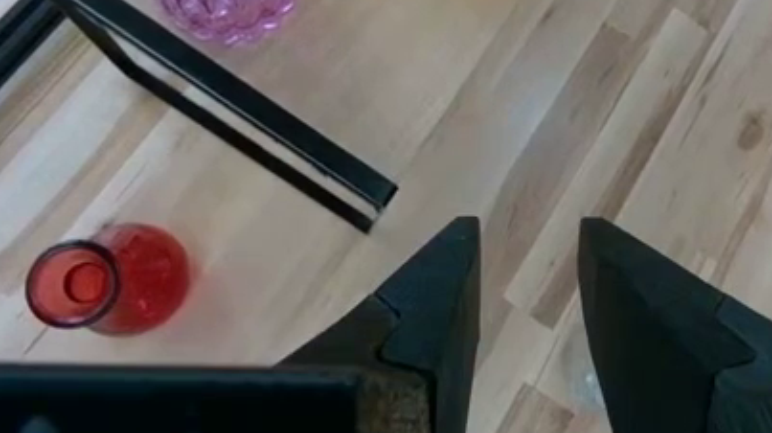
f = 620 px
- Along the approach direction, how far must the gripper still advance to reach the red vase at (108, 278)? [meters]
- 0.172 m
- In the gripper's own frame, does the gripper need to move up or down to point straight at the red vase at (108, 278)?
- down
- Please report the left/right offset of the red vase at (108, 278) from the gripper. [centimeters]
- 20.0 cm to the left
